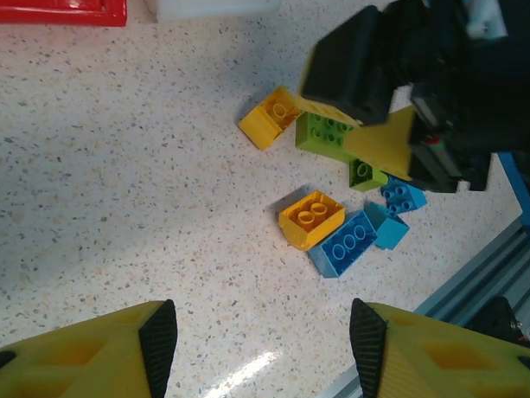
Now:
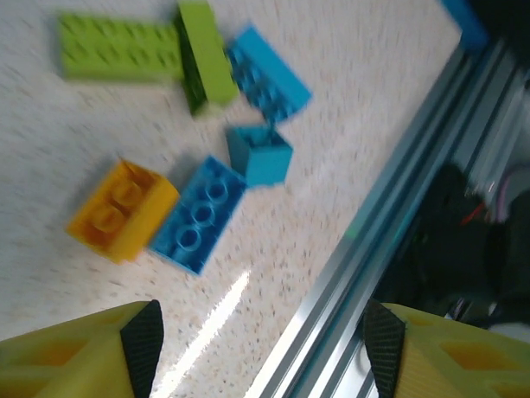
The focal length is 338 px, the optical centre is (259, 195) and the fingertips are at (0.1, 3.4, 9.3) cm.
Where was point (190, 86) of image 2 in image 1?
[357, 167]
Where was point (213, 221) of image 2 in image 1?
[352, 250]
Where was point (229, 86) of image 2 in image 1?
[384, 176]
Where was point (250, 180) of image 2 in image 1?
[378, 236]
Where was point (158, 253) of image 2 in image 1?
[323, 250]
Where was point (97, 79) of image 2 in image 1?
[311, 148]
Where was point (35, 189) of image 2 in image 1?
[264, 187]
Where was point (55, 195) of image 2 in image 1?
[272, 195]
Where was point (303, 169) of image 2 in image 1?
[401, 248]
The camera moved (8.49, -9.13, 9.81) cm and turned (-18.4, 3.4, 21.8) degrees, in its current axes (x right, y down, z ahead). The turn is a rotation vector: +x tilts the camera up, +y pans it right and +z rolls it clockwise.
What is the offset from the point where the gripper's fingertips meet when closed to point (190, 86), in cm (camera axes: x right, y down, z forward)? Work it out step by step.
Match in image 1: (357, 167)
Lens distortion: small
Corrected for the turn = (357, 167) rotated by (18.4, -3.4, -21.8) degrees = (304, 19)
Disparity in x = 304 - 190 = 114 px
Pixels from centre = 304 - 259 = 45 px
Depth = (focal length * move right - pixels from centre * move ahead) / disparity = (338 * 8.49 - 45 * 9.81) / 114 = (2869.62 - 441.45) / 114 = 2428.17 / 114 = 21.3 cm
Right of the camera = (x - centre x) * depth / focal length = (190 - 259) * 21.3 / 338 = -4.3 cm
Down from the camera = (y - centre y) * depth / focal length = (86 - 195) * 21.3 / 338 = -6.9 cm
From the fingertips = (right, down, depth) - fingertips = (-4.3, -6.9, 21.3) - (0.1, 3.4, 9.3) = (-4.4, -10.3, 12.0) cm
Between the fingers? no
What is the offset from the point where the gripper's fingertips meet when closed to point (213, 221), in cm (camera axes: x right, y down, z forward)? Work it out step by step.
Match in image 1: (352, 250)
Lens distortion: small
Corrected for the turn = (352, 250) rotated by (18.4, -3.4, -21.8) degrees = (325, 108)
Disparity in y = 108 - 221 = -113 px
Pixels from centre = 108 - 195 = -87 px
Depth = (focal length * move down - pixels from centre * move ahead) / disparity = (338 * (-9.13) - (-87) * 9.81) / (-113) = (-3085.94 - (-853.47)) / (-113) = -2232.47 / (-113) = 19.8 cm
Right of the camera = (x - centre x) * depth / focal length = (213 - 259) * 19.8 / 338 = -2.7 cm
Down from the camera = (y - centre y) * depth / focal length = (221 - 195) * 19.8 / 338 = 1.5 cm
From the fingertips = (right, down, depth) - fingertips = (-2.7, 1.5, 19.8) - (0.1, 3.4, 9.3) = (-2.8, -1.9, 10.5) cm
Between the fingers? no
